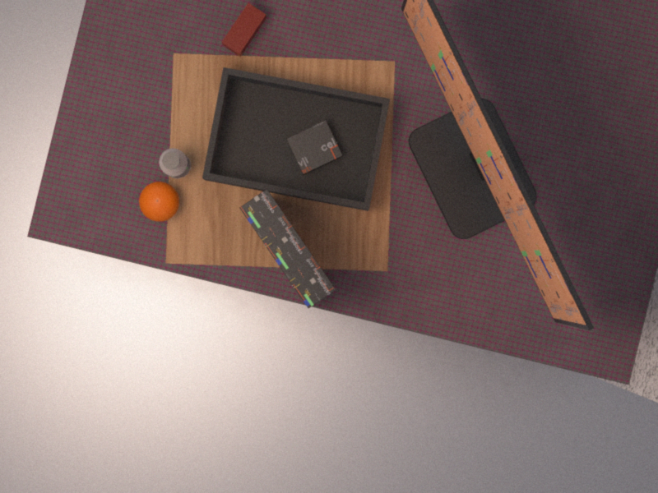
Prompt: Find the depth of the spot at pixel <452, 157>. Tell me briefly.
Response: That's 3.06 m.

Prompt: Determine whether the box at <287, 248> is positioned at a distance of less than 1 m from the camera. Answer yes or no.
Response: No.

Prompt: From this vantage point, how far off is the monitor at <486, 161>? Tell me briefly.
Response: It's roughly 2.78 m from the lens.

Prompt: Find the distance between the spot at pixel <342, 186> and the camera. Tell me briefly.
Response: 3.07 m from the camera.

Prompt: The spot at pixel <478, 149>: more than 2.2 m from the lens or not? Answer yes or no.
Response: Yes.

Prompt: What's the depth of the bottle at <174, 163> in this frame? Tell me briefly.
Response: Its depth is about 2.93 m.

